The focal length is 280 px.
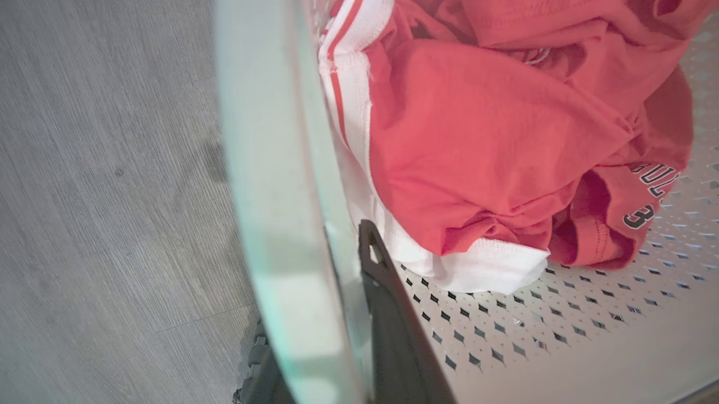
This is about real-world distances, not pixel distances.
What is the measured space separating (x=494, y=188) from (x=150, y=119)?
1.316 feet

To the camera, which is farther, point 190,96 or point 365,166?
point 190,96

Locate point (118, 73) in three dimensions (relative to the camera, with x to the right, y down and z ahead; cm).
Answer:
(-29.4, -14.9, 32.6)

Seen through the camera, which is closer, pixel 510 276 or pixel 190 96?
pixel 510 276

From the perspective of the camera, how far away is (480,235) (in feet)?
0.504

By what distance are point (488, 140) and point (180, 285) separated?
1.458 feet

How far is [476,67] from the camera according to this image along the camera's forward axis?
125 mm

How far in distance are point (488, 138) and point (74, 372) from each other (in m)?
0.651

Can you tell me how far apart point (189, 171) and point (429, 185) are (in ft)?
1.132

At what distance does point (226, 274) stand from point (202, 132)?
0.205 metres

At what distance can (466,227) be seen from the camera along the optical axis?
6.08 inches

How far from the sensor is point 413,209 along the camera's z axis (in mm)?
140

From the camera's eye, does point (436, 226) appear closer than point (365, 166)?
No

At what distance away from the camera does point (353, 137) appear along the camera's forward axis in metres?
0.114

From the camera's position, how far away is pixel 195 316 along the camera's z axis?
16.07 inches

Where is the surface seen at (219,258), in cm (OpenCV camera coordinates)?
(-19.9, 9.4, 39.4)

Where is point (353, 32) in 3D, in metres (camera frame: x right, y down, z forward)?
(-0.002, -0.065, 0.110)

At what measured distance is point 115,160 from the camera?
34.5 centimetres

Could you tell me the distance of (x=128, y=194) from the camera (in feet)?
1.168

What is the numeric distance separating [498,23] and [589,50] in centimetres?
4.9

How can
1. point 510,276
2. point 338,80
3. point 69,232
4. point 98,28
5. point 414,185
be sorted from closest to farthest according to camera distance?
point 338,80 → point 414,185 → point 510,276 → point 98,28 → point 69,232

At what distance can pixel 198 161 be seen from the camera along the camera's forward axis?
14.27 inches

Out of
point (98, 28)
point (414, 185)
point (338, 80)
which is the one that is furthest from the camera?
point (98, 28)
